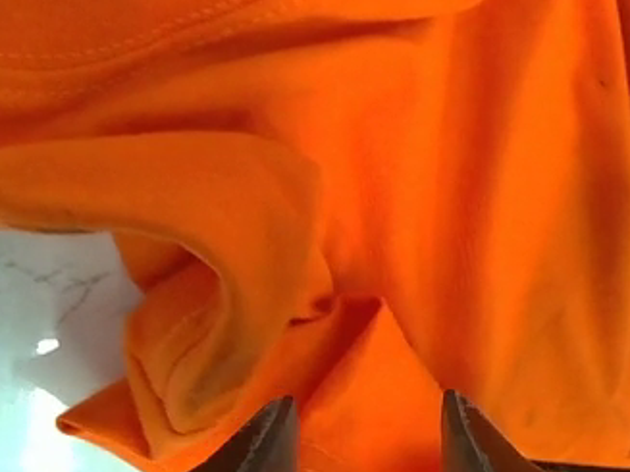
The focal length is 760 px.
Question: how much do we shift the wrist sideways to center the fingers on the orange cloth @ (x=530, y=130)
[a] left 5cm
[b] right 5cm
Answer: b

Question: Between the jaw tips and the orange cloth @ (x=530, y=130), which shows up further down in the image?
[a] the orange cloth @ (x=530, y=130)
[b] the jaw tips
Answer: b

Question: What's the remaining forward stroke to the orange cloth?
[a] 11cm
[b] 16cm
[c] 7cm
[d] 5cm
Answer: a

